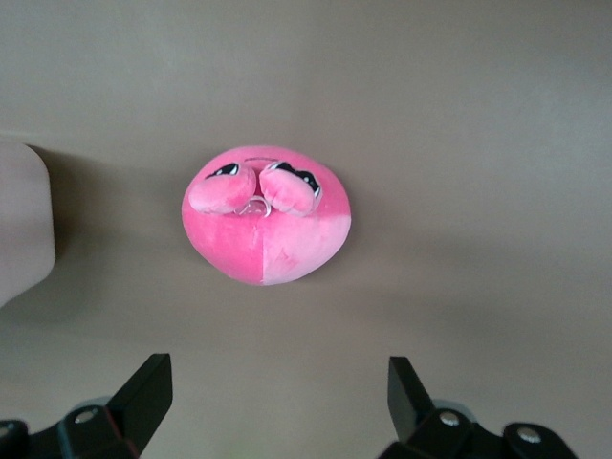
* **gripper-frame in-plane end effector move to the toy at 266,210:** Left 1.1 inches, up 2.2 inches
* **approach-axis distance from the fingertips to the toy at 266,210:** 7.6 inches
